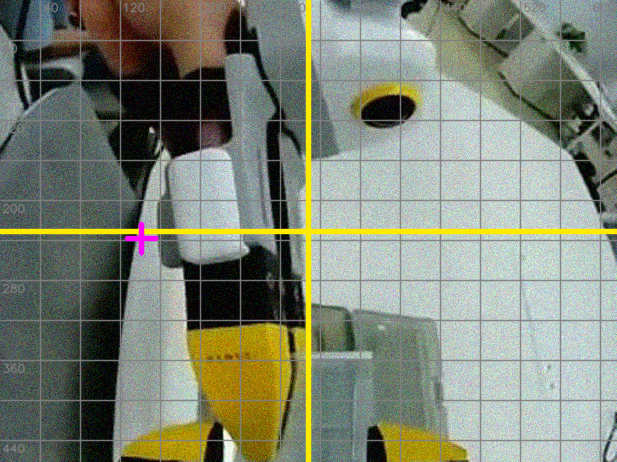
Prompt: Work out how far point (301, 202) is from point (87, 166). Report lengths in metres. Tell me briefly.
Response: The distance from point (301, 202) to point (87, 166) is 0.244 metres.

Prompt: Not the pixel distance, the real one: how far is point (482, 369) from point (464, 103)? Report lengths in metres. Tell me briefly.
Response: Straight-line distance, point (482, 369) to point (464, 103): 0.621 metres.

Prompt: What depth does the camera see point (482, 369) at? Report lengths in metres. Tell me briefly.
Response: The camera is separated from point (482, 369) by 0.435 metres.

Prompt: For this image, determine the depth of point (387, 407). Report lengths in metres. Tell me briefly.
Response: The estimated depth of point (387, 407) from the camera is 0.332 metres.

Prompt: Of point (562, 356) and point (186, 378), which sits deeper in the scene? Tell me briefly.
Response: Between point (562, 356) and point (186, 378), the more distant from the lens is point (562, 356).

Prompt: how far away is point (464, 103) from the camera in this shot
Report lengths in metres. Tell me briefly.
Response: From the lens, point (464, 103) is about 0.806 metres away.

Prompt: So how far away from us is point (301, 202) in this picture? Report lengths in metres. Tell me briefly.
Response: Point (301, 202) is at a depth of 0.442 metres.

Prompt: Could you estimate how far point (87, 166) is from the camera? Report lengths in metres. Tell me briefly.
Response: The depth of point (87, 166) is 0.266 metres.

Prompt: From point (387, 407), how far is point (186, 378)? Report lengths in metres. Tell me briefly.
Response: The 3D distance between point (387, 407) and point (186, 378) comes to 0.190 metres.

